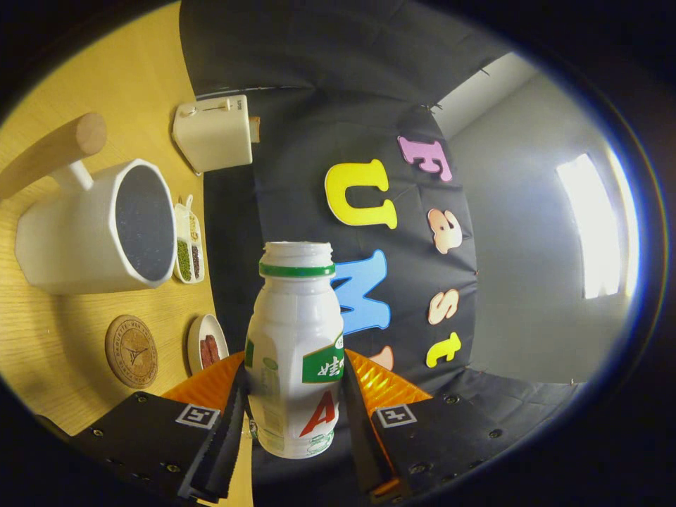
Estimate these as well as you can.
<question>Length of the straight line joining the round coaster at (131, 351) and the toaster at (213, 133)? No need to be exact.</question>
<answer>Approximately 51 centimeters</answer>
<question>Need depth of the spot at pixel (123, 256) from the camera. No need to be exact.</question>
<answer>Approximately 6 centimeters</answer>
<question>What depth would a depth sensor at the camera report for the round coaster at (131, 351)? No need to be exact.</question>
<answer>Approximately 14 centimeters</answer>
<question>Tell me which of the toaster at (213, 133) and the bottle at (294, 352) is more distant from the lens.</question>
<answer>The toaster</answer>
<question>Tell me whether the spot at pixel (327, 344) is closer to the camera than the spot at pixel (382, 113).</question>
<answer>Yep</answer>
